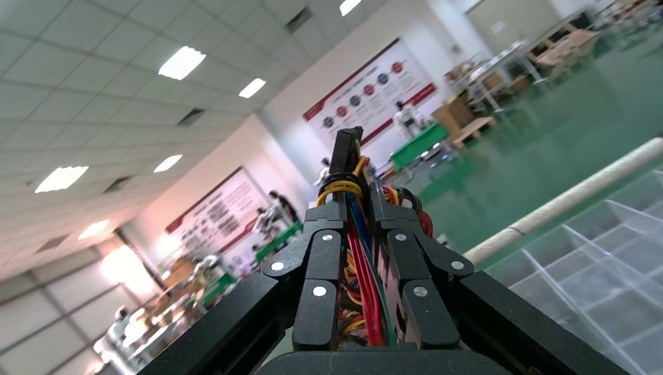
Q: Length of the straight line joining pixel [468, 110] and pixel [439, 339]?
1: 1130 cm
2: 564 cm
3: 2265 cm
A: 2
Q: Would you say pixel [594, 217] sits under 130 cm away from the camera?
1: No
2: Yes
A: 2
Q: farther from camera: pixel [370, 37] or pixel [547, 241]?
1: pixel [370, 37]
2: pixel [547, 241]
A: 1
Q: Which one is more distant from the lens: pixel [468, 110] or pixel [516, 252]?
1: pixel [468, 110]
2: pixel [516, 252]
A: 1
Q: which is deeper pixel [160, 218] or pixel [439, 339]
1: pixel [160, 218]
2: pixel [439, 339]
A: 1
Q: What's the distance between pixel [594, 217] and pixel [547, 241]?
1: 5 cm
2: 8 cm
A: 2
